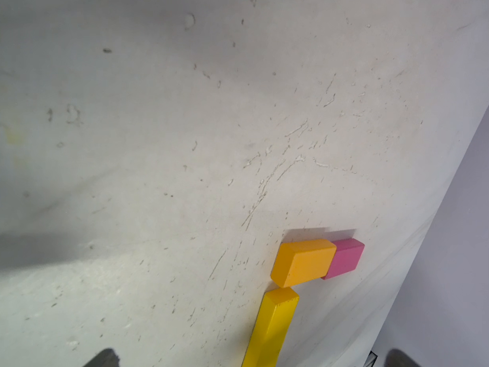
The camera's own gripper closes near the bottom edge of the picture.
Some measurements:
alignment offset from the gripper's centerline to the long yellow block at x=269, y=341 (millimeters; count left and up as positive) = (-12, -99)
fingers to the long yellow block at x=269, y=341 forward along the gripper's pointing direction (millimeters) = 88
